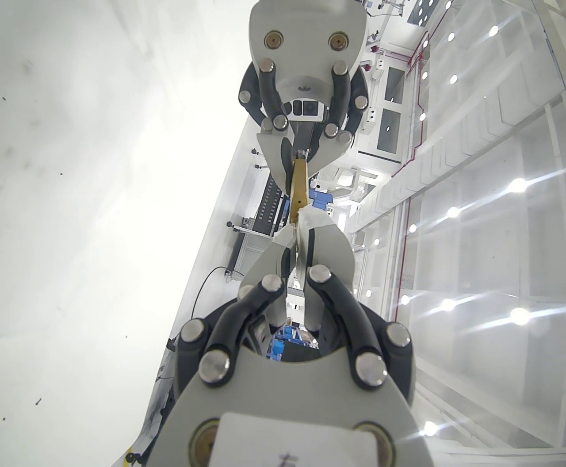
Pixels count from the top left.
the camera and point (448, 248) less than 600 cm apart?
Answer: yes
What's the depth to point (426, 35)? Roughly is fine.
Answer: about 509 cm
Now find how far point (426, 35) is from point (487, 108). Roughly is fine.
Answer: about 441 cm
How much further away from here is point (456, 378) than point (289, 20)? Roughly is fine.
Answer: about 224 cm
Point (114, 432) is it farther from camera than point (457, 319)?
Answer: no
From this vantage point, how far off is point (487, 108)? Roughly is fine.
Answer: about 254 cm
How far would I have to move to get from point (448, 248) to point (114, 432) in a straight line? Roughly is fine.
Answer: about 395 cm
